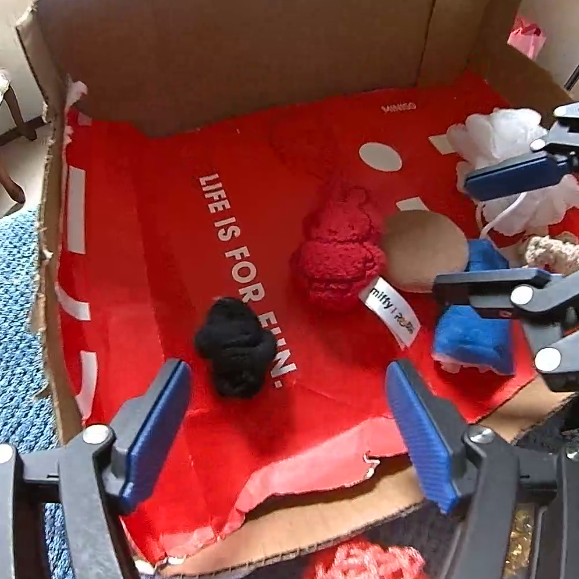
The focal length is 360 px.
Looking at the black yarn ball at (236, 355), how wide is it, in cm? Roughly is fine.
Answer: About 4 cm across.
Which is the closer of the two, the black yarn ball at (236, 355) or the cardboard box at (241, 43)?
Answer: The black yarn ball, I think.
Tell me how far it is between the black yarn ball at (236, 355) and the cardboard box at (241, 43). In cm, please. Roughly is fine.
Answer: Around 18 cm.
